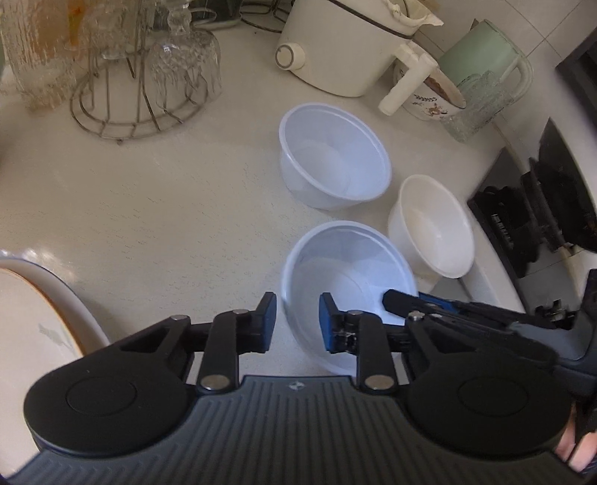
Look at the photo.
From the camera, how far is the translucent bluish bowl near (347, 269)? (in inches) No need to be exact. 9 inches
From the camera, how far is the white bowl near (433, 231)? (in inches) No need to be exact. 12 inches
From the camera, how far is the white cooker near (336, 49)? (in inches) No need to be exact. 11 inches
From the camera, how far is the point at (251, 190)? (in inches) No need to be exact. 10 inches
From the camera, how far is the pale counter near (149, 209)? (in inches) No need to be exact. 8 inches
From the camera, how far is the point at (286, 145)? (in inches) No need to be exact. 9 inches
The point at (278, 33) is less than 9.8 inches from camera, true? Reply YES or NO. NO
